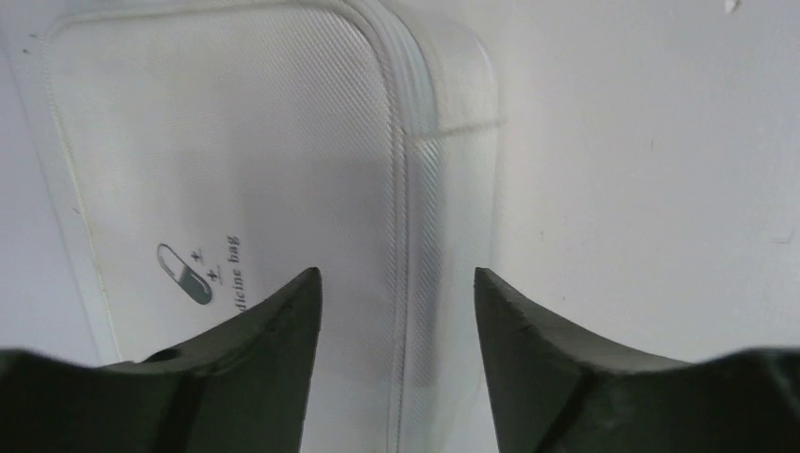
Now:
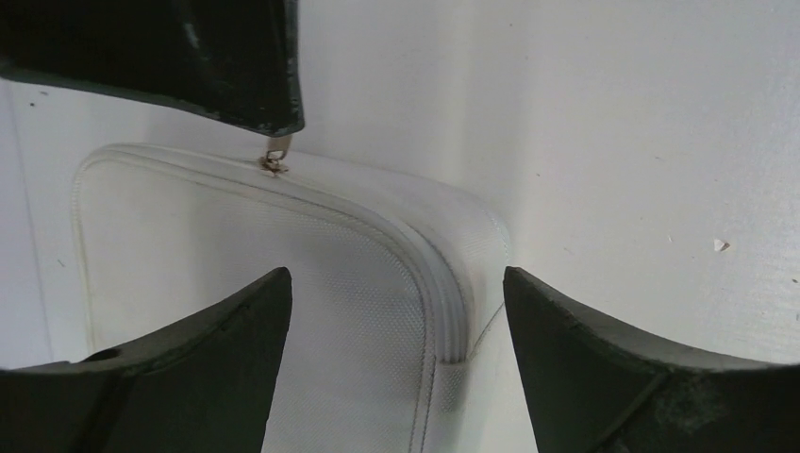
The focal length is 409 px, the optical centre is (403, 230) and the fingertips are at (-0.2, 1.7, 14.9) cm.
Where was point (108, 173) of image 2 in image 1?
[74, 39]
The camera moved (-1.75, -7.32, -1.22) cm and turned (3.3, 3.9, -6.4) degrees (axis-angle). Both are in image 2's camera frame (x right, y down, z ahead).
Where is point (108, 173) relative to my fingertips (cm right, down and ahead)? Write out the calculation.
In image 1: (74, 39)
Lens distortion: small
With the camera's turn undone = (74, 39) rotated by (-3.3, -3.9, 6.4) degrees = (59, 19)
Parallax in y = 19 - 173 = -154 px
Pixels from centre = 19 - 230 = -211 px
Depth = (focal length * move down - pixels from centre * move ahead) / parallax = (409 * (-7.32) - (-211) * (-1.22)) / (-154) = (-2993.88 - 257.42) / (-154) = -3251.3 / (-154) = 21.1 cm
Right of the camera ≈ -15.4 cm
Down from the camera ≈ -3.0 cm
Offset = (right, down, depth) - fingertips = (-15.4, -3.0, 21.1) - (-0.2, 1.7, 14.9) = (-15.2, -4.7, 6.2) cm
If I closed now, would that point be between the fingertips? no
